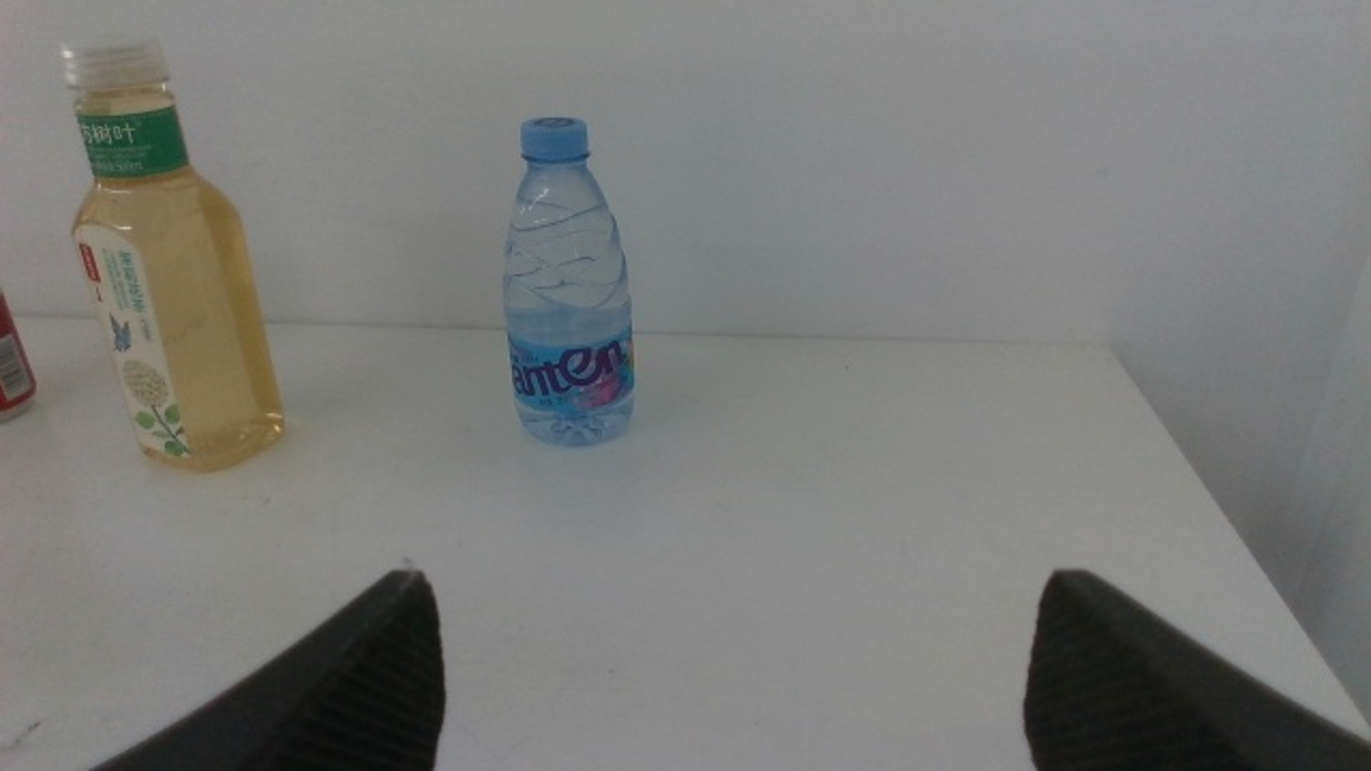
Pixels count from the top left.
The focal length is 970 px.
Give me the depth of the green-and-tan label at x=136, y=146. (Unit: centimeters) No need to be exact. Approx. 43 centimeters.
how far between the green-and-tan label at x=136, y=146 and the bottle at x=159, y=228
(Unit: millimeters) Approx. 36 millimeters.
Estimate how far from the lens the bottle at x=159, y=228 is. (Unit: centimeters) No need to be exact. Approx. 44 centimeters.
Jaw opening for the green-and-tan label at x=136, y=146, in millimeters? Approx. 28 millimeters.
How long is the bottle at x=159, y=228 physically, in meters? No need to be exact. Approx. 0.20 meters.
